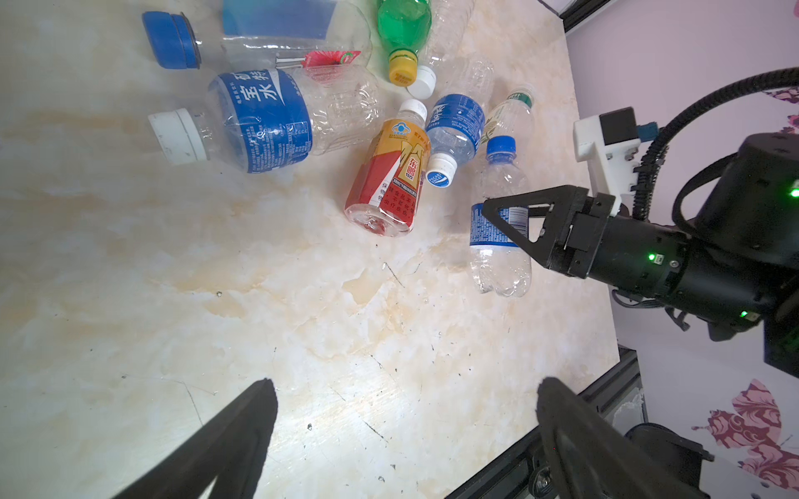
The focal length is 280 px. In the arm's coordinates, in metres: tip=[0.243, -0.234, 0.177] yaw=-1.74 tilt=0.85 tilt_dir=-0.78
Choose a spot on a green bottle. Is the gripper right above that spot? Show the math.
Green bottle: pixel (403, 16)
Going straight down, the gripper lands at: (290, 340)
Offset right in the picture ≈ 0.079 m
Offset up in the picture ≈ 0.299 m
Picture right, in the arm's axes = (cos(yaw), sin(yaw)) = (cos(-1.74), sin(-1.74)) = (-0.168, -0.986)
Picture up, in the arm's axes = (-sin(yaw), cos(yaw)) = (0.986, -0.168)
Move = offset right · picture right + offset up · picture up = 0.079 · (-0.168, -0.986) + 0.299 · (0.986, -0.168) = (0.282, -0.128) m
Goal = tip + move = (0.243, -0.234) + (0.282, -0.128) = (0.525, -0.362) m
Length of the move = √(0.282² + (-0.128)²) = 0.310 m
Lined up (within 0.02 m)? 0.310 ≥ 0.02, so no
